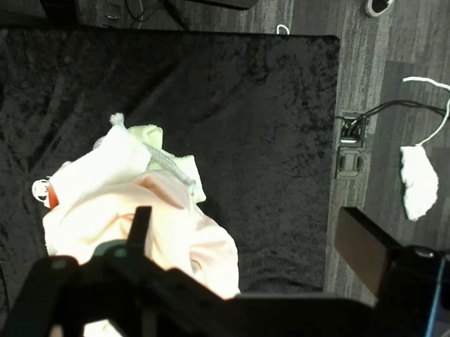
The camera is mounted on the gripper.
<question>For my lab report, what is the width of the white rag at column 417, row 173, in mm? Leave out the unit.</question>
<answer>167</answer>
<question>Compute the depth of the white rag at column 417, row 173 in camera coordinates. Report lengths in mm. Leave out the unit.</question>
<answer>1700</answer>
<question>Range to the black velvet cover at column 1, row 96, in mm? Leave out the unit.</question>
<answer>448</answer>
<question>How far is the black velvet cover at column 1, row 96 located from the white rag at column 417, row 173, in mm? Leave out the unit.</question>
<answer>1886</answer>
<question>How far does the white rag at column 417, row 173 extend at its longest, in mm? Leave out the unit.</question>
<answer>367</answer>
